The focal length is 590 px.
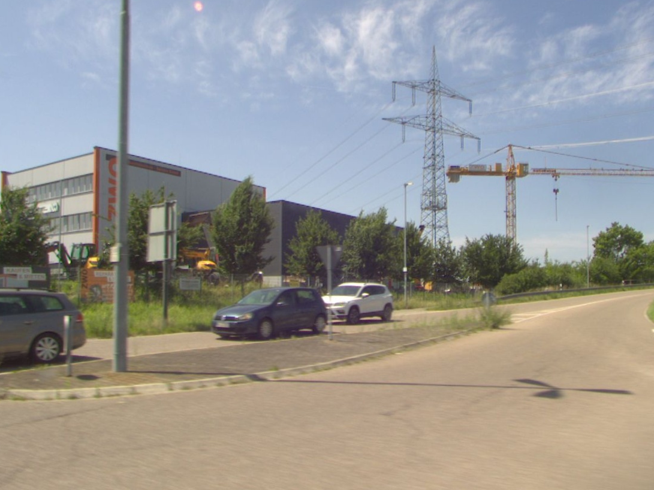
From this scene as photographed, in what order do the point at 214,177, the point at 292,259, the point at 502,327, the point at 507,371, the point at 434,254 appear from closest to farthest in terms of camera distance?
the point at 507,371 → the point at 502,327 → the point at 292,259 → the point at 434,254 → the point at 214,177

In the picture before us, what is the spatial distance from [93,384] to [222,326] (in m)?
7.72

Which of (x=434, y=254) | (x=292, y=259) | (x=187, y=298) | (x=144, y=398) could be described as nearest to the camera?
(x=144, y=398)

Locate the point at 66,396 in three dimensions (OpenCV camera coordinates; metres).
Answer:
(-3.64, 2.05, 8.25)

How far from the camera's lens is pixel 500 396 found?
866 cm

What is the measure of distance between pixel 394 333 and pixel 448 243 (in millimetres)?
47257

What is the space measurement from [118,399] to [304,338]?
8410mm

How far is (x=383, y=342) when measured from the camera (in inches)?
607

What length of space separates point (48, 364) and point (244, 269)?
27864 mm

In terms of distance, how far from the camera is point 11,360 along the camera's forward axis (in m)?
12.2

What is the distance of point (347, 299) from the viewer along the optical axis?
2312 centimetres

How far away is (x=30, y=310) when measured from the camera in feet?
37.8

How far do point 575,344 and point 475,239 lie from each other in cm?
5397

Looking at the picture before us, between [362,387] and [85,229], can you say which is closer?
[362,387]

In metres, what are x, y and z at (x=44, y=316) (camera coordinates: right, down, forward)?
(-5.55, 1.37, 11.71)

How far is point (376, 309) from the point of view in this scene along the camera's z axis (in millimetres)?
24433

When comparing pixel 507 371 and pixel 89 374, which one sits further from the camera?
pixel 507 371

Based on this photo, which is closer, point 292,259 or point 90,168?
point 292,259

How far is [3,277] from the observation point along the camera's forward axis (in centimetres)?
2601

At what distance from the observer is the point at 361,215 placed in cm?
5228

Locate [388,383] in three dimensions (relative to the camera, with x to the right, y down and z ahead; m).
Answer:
(1.03, 2.22, 9.71)

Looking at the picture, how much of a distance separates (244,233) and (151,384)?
3068 centimetres

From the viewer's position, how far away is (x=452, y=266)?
204ft
